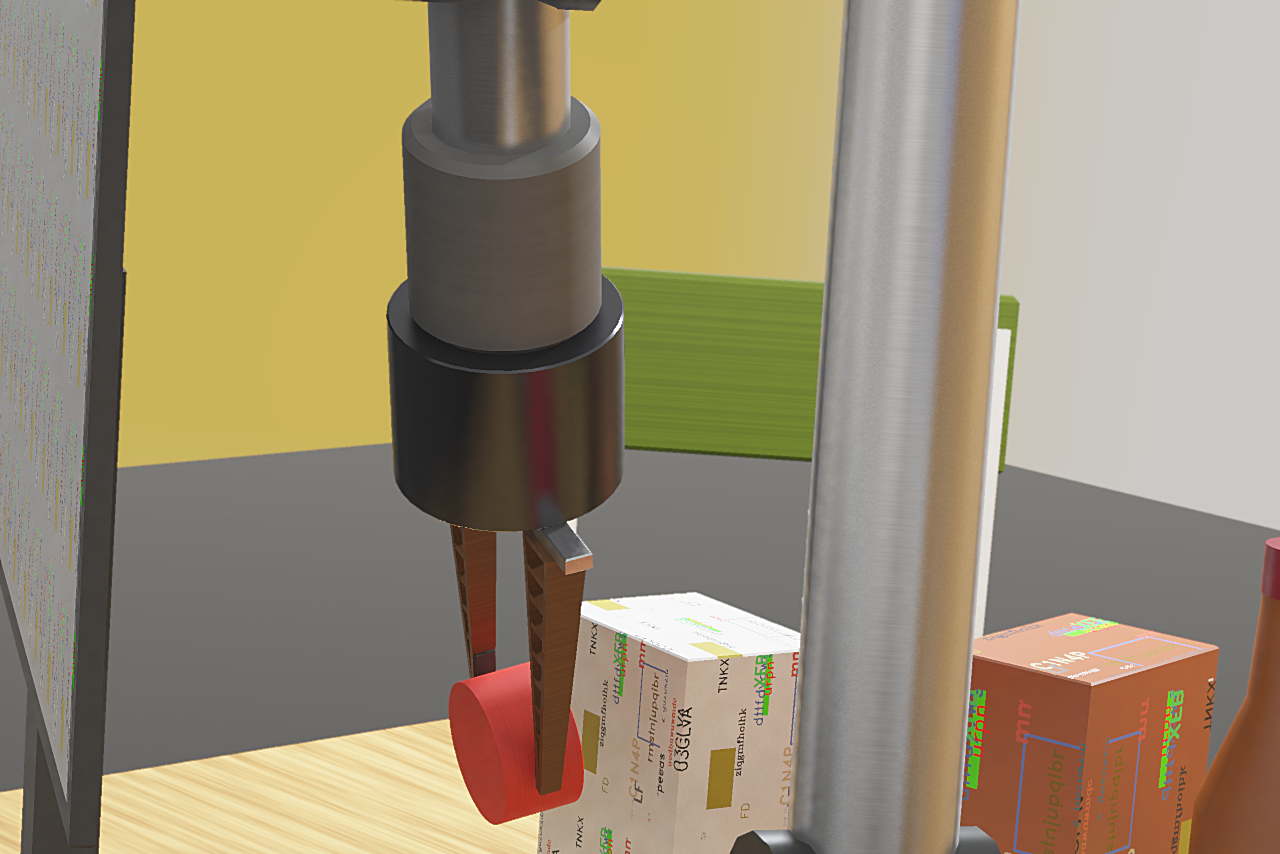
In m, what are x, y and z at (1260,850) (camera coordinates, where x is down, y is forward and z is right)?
(0.142, 1.175, 0.208)

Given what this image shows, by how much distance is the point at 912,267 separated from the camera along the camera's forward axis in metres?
0.834

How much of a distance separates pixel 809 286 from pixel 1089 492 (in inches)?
150.19

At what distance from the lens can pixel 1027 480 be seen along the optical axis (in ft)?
22.878

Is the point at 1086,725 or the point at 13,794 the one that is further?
the point at 13,794

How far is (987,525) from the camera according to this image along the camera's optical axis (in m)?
3.188

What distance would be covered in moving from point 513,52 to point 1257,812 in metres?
0.374

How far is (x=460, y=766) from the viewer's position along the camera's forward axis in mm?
1210

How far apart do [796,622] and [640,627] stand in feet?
14.117

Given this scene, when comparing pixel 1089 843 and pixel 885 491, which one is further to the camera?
pixel 1089 843

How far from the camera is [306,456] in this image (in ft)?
21.873

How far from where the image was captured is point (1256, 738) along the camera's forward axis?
1.182m

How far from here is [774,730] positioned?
4.217 ft

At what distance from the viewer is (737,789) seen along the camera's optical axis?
1281 mm

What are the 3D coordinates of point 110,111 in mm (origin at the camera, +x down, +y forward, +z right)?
(-92, 1017, -154)

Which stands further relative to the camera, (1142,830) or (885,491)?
(1142,830)

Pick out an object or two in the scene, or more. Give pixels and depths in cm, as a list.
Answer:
- cap (506,746): 116.6 cm

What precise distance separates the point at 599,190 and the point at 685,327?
2.093 metres
